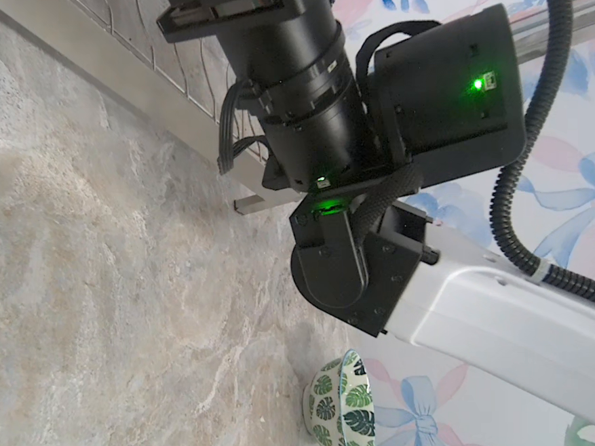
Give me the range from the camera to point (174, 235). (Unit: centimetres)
approximately 34.8 cm
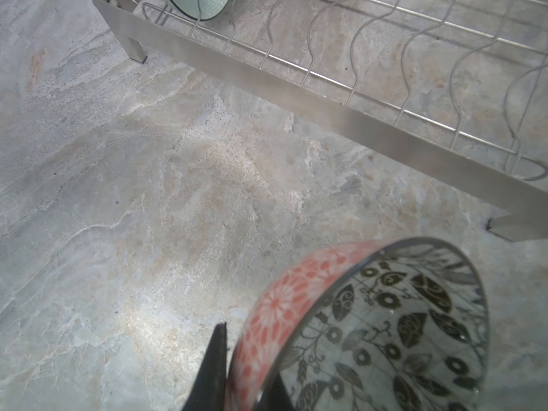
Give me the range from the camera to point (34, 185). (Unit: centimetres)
approximately 21.0 cm
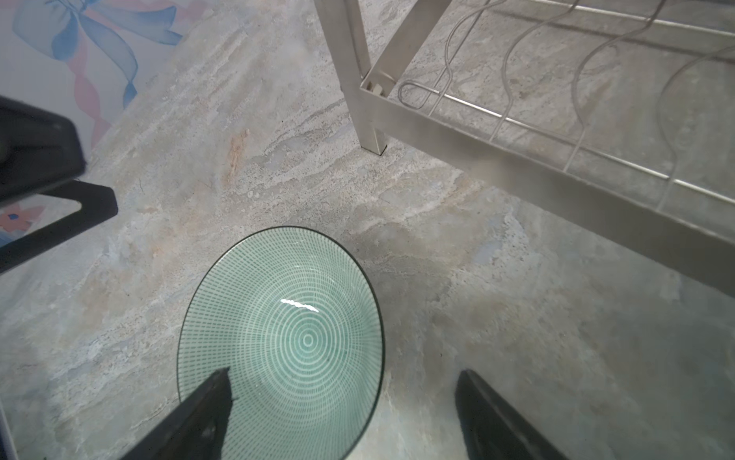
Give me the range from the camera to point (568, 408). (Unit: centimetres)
approximately 14.7 cm
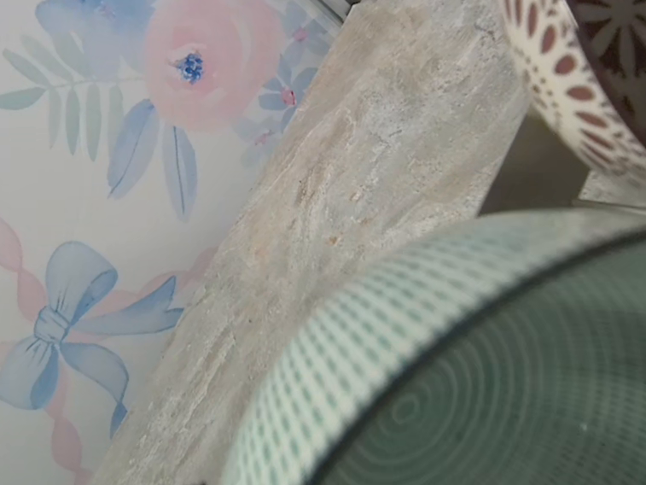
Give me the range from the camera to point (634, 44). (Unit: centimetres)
approximately 10.3 cm
